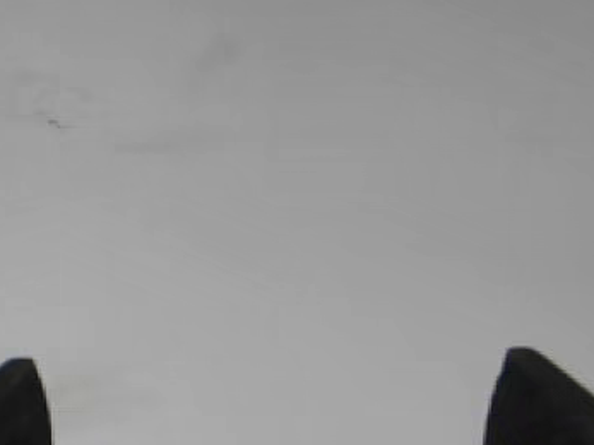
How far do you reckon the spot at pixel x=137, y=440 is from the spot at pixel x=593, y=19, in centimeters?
About 36.8 cm, straight-line.

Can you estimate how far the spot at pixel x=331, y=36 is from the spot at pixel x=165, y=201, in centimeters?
About 15.3 cm.

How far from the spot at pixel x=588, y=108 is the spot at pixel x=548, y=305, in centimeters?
I get 13.6 cm.

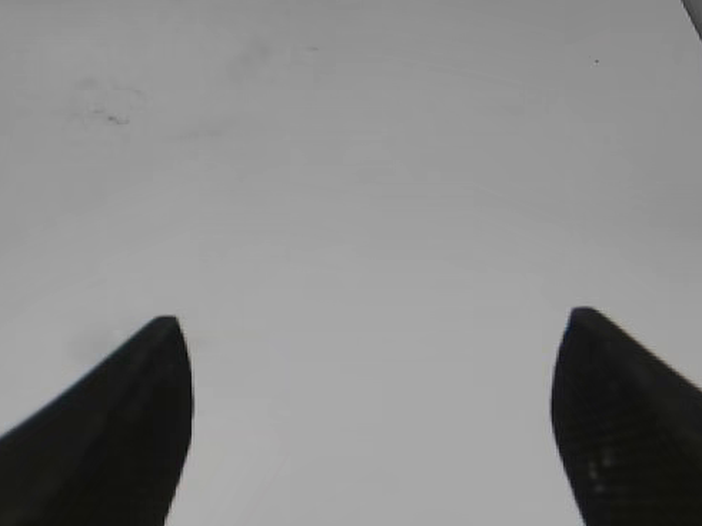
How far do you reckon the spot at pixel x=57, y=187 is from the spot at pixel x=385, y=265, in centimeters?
About 19.0 cm, straight-line.

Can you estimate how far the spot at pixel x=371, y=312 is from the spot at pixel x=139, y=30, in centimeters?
About 27.1 cm.

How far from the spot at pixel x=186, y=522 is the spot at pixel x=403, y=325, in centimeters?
I get 13.3 cm.

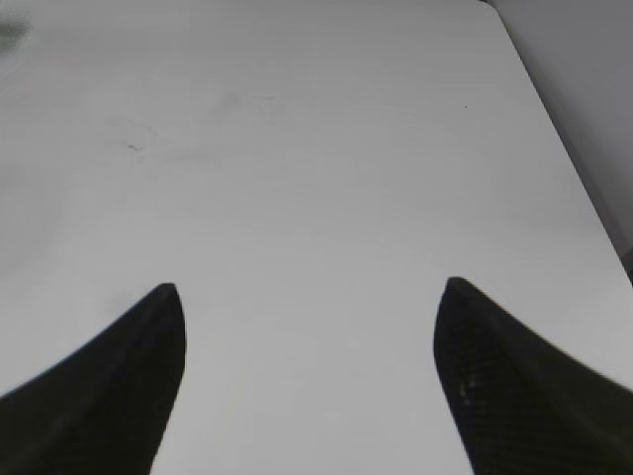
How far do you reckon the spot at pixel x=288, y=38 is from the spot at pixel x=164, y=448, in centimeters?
About 43.4 cm, straight-line.

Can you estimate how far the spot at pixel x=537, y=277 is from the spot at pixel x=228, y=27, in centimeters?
About 41.9 cm.

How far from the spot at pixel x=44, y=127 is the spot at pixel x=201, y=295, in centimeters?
I get 23.4 cm.

